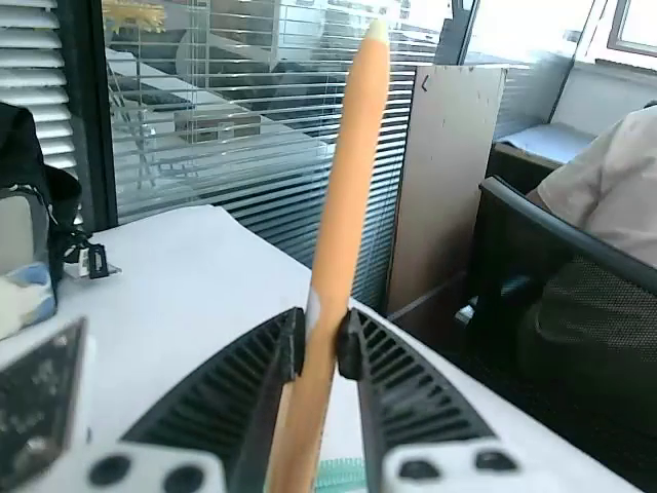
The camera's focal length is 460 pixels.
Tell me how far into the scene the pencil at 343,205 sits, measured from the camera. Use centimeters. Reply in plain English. About 13.8 centimetres from the camera.
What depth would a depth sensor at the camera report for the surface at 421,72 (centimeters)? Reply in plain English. Close to 100.5 centimetres.
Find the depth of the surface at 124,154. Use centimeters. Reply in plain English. Somewhere near 70.9 centimetres.
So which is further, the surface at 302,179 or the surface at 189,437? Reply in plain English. The surface at 302,179 is deeper.
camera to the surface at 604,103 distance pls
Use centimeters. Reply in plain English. Roughly 174.4 centimetres.
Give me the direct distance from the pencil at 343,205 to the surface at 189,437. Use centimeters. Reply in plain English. Roughly 7.7 centimetres.
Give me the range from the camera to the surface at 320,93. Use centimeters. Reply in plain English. It's 95.1 centimetres away.
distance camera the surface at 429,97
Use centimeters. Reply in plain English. Estimated at 106.8 centimetres.
